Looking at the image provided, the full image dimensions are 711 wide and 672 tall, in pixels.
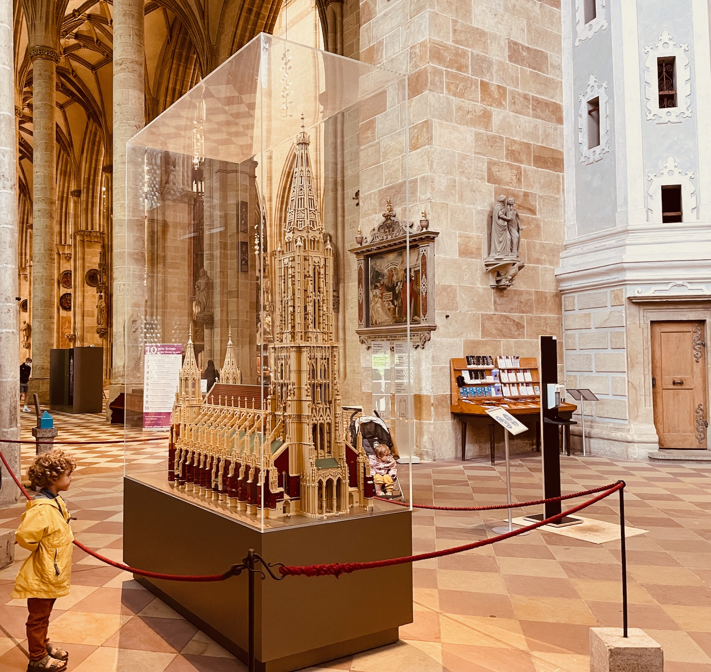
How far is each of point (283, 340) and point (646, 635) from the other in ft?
8.69

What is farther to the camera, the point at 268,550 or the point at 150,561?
the point at 150,561

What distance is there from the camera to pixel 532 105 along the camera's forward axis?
44.2ft

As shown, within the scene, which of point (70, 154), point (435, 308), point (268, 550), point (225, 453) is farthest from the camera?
point (70, 154)

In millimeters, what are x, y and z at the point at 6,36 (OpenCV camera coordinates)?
(-4406, -3786, 8453)

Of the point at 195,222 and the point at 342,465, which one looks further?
the point at 195,222

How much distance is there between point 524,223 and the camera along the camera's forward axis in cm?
1325

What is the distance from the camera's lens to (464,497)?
836 cm

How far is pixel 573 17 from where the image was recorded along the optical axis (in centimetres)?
1393

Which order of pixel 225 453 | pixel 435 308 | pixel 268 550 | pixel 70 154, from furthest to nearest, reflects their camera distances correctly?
pixel 70 154, pixel 435 308, pixel 225 453, pixel 268 550

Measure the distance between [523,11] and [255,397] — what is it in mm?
12368

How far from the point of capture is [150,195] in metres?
5.43

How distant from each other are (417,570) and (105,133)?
38017 mm

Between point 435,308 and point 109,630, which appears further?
point 435,308

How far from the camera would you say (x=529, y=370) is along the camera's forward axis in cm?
1284

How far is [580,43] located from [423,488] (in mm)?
10066

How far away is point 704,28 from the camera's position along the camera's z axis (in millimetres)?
12469

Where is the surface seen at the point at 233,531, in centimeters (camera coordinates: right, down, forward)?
(-69, 111, 380)

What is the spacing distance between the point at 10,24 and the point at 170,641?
808cm

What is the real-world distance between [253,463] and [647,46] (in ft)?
40.4

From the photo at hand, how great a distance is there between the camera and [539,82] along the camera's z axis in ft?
44.7

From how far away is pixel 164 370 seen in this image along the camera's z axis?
209 inches

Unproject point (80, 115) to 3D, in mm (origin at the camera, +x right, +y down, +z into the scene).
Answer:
(-16826, -13531, 40969)
